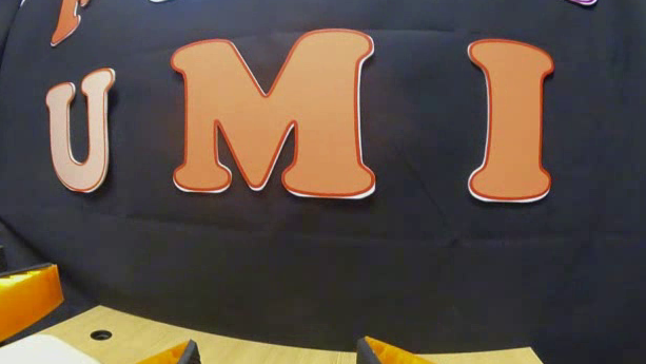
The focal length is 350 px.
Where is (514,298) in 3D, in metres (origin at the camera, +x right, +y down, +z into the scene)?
(0.364, 0.232, 0.521)

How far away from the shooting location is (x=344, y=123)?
0.51 meters

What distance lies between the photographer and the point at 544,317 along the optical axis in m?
0.52

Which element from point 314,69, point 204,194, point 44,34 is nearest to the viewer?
point 314,69

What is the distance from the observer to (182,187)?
0.57m

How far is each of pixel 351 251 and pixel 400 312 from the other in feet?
0.56

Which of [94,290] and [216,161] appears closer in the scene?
[216,161]

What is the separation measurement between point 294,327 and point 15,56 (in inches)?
47.83

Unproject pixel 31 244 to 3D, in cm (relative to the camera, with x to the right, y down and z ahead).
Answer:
(-80.2, 18.8, 66.6)

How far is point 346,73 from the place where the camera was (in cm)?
50.2

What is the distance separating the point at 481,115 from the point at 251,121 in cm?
36.7

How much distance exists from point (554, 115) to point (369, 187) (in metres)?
0.35

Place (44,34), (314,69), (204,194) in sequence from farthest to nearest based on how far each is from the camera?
(44,34)
(204,194)
(314,69)

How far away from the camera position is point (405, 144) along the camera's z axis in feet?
1.65

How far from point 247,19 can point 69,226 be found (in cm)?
66.2

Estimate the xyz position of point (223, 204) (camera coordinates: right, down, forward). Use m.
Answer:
(-0.171, 0.043, 0.568)

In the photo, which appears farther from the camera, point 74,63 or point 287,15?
point 74,63

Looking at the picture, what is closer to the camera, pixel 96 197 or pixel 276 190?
pixel 276 190

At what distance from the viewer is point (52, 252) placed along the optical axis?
66.3 centimetres

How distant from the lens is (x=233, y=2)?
0.54 metres

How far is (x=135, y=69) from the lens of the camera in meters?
0.57

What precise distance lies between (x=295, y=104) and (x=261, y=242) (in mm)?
269

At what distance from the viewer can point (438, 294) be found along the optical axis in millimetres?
545
